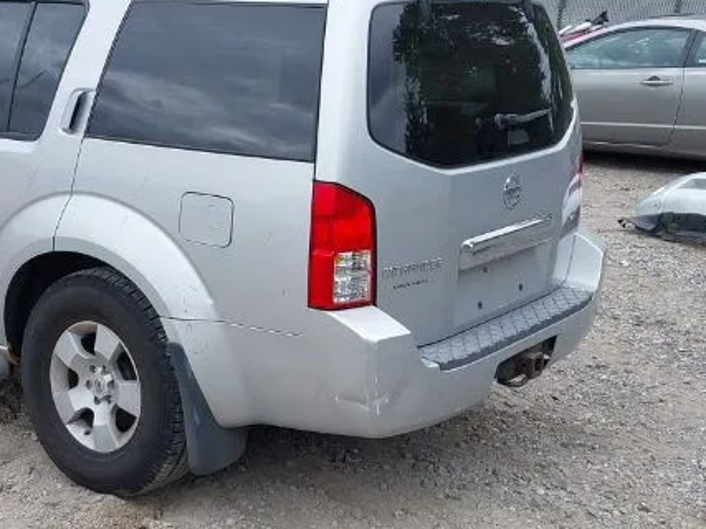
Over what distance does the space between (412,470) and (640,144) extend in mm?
7134

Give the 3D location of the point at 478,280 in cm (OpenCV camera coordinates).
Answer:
(43, 5, 386)

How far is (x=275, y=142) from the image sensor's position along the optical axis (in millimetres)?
3415

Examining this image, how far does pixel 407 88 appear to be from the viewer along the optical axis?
3.53m

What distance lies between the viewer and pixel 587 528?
3.99 metres

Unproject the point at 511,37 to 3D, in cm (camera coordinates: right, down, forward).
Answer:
(58, -84, 414)

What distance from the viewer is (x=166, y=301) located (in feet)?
11.6

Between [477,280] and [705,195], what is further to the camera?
[705,195]

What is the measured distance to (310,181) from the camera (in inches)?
130

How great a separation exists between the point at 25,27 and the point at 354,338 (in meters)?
1.84

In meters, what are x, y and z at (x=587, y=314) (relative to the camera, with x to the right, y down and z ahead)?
(0.91, 0.20, 4.40)

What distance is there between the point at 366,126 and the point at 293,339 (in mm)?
686

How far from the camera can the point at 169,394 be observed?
3600 millimetres

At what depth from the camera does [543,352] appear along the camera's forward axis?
411 cm

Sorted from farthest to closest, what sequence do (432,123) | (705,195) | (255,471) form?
(705,195) → (255,471) → (432,123)

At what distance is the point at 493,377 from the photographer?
3.83 metres

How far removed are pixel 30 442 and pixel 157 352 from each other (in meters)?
1.15

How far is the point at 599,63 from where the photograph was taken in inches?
431

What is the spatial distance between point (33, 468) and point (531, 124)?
2.29m

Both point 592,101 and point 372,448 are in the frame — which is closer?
point 372,448

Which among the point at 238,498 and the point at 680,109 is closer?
the point at 238,498

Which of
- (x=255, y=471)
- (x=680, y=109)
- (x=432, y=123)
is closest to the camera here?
(x=432, y=123)

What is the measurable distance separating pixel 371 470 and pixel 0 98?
201 cm
